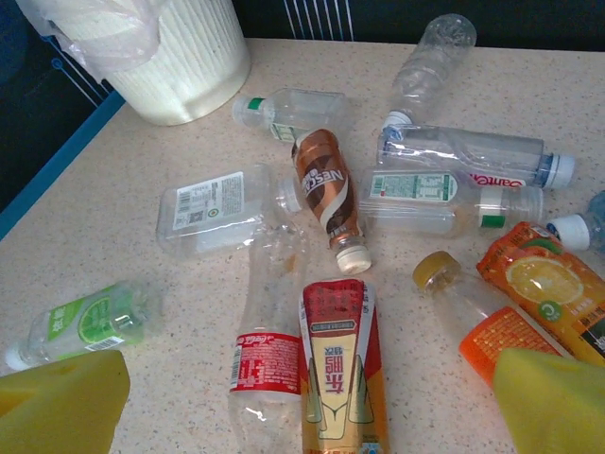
Printed on a clear overhead transparency and flipped over, which side of the brown bottle at pixel (324, 184) would the green-labelled bottle at pixel (90, 326) show up on, right or left?
Answer:
right
Hauling the red-labelled bottle at pixel (264, 359) over to the green-labelled bottle at pixel (90, 326), which side of the red-labelled bottle at pixel (264, 359) is the trailing side, left or right?
Answer:
right
